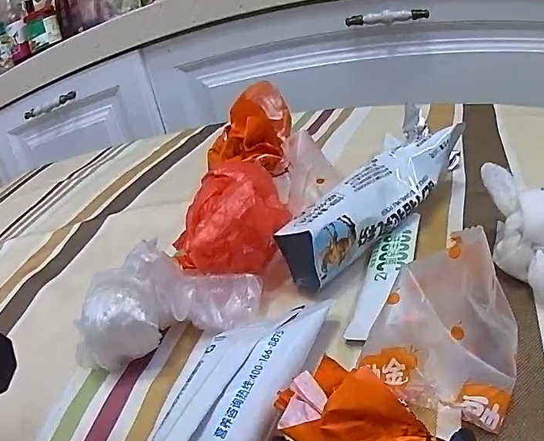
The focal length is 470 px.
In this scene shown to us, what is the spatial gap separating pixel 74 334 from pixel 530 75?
27.46 inches

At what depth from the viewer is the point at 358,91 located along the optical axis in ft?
2.318

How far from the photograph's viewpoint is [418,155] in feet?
0.765

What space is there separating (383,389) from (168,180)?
1.074ft

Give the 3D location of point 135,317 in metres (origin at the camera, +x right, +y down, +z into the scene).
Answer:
(-0.054, 0.035, 0.175)

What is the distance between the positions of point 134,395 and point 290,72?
2.039 ft

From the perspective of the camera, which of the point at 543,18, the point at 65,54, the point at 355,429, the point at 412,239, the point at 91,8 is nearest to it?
the point at 355,429

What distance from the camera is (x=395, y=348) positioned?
0.132 meters

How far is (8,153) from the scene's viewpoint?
867 millimetres

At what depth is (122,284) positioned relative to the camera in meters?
0.187

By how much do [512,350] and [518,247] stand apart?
55mm

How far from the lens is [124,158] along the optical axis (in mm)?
536

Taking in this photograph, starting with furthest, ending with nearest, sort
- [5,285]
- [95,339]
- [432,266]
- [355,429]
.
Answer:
[5,285] > [95,339] > [432,266] > [355,429]

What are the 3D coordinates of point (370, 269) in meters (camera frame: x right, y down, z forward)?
(0.042, 0.021, 0.200)

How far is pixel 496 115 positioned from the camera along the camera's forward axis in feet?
1.257

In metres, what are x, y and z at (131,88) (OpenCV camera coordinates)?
(-0.243, -0.232, 0.766)

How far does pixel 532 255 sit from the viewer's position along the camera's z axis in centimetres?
16.4

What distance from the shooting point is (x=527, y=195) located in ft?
0.546

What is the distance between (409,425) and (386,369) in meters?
0.026

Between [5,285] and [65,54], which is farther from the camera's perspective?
[65,54]

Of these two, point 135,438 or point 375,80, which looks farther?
point 375,80

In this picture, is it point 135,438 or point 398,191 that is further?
point 398,191

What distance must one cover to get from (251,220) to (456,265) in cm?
8.9
